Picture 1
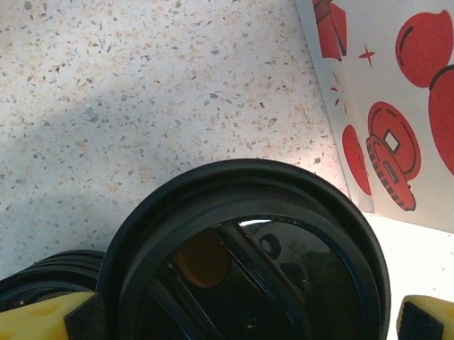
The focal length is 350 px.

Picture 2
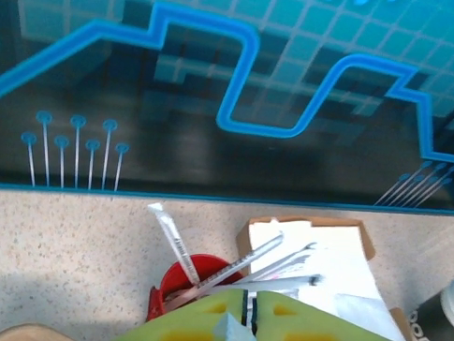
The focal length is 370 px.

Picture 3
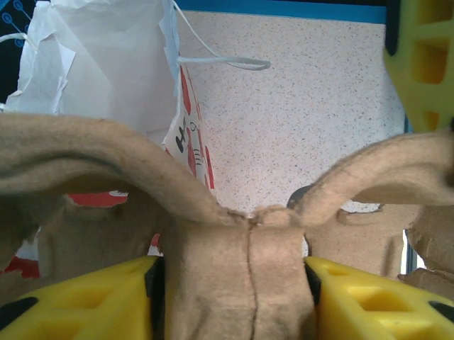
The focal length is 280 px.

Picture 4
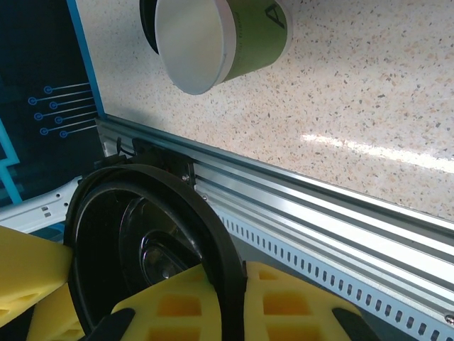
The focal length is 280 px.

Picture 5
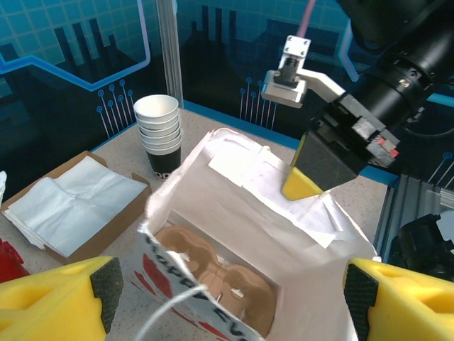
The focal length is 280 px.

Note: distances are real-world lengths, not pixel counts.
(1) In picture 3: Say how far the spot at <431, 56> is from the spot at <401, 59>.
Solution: About 7 millimeters
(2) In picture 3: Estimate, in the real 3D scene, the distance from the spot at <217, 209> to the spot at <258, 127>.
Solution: About 426 millimeters
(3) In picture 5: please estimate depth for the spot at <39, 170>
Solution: About 656 millimeters
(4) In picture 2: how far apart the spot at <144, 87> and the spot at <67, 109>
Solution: About 94 millimeters
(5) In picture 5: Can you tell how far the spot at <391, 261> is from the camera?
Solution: About 512 millimeters
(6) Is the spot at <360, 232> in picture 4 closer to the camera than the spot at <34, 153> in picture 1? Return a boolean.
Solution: False
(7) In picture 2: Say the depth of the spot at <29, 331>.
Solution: About 332 millimeters
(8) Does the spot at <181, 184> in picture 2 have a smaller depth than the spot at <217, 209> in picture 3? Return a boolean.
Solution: False
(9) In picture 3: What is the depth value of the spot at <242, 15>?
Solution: About 607 millimeters
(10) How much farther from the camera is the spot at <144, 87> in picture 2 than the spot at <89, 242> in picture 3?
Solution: 326 millimeters
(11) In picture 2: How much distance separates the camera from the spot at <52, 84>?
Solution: About 405 millimeters
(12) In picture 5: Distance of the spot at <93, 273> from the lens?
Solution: About 77 millimeters
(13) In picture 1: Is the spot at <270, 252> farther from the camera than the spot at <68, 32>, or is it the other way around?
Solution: The spot at <68, 32>
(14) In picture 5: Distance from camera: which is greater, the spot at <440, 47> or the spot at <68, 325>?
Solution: The spot at <440, 47>
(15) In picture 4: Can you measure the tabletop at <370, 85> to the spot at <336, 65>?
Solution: About 36 millimeters
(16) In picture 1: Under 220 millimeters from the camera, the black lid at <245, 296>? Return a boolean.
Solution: True
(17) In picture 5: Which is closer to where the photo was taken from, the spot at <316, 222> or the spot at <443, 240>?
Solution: The spot at <316, 222>
